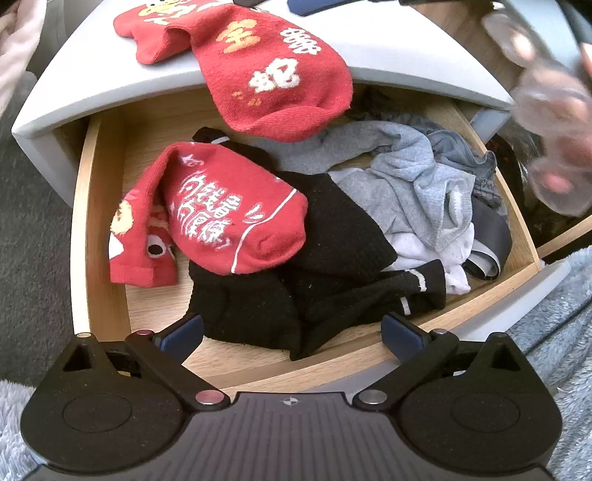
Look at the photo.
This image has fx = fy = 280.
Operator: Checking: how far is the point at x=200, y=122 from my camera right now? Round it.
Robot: About 27 centimetres
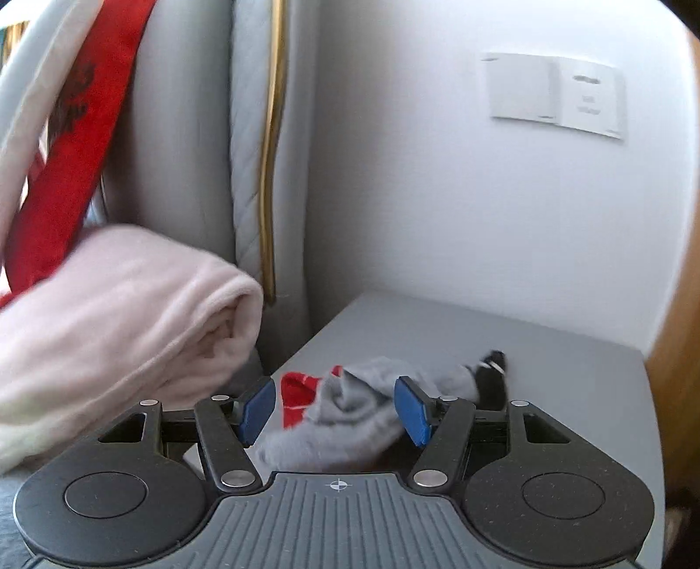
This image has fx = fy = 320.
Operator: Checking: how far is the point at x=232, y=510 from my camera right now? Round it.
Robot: About 5 centimetres
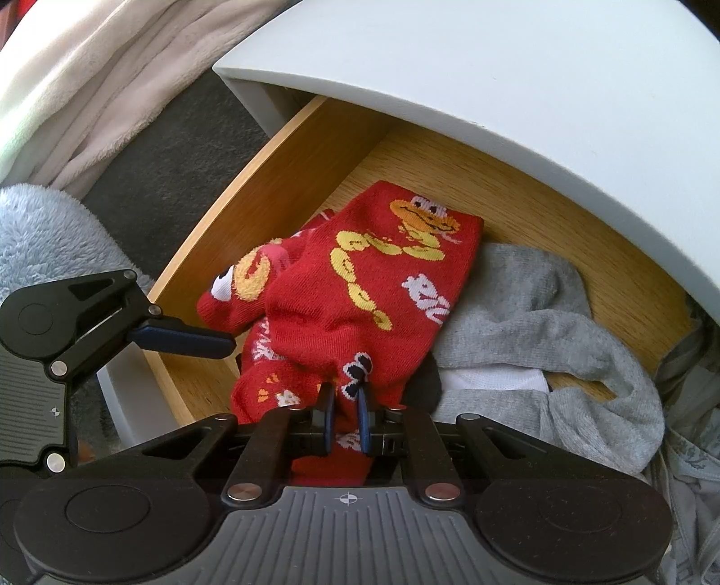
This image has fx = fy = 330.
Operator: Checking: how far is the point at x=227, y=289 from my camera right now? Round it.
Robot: About 19 centimetres
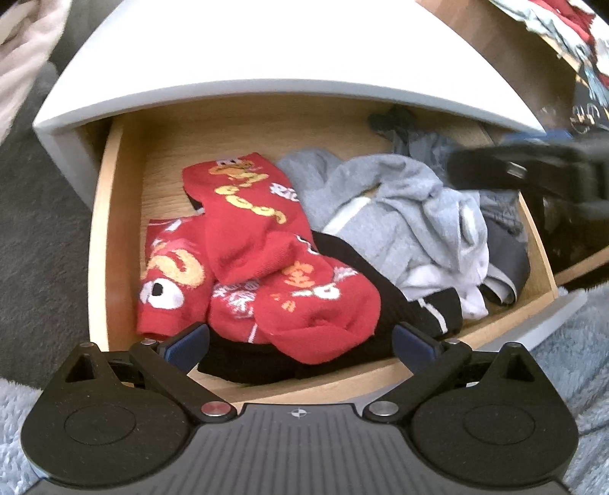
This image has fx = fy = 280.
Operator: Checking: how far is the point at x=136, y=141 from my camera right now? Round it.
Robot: About 22 centimetres
